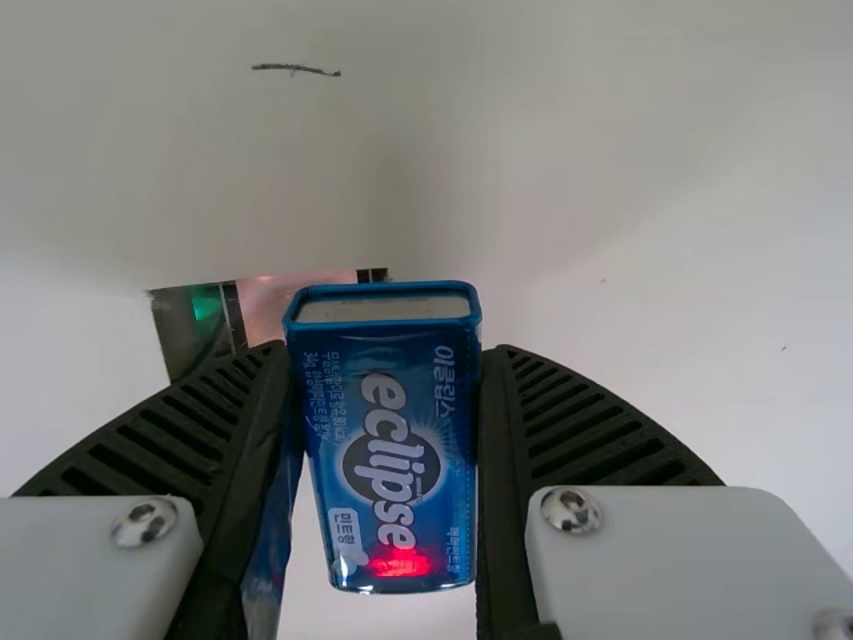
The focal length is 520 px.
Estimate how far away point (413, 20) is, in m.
0.13
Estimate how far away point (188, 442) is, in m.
0.09
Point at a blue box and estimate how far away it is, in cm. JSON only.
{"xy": [383, 354], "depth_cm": 10.7}
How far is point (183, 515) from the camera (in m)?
0.07
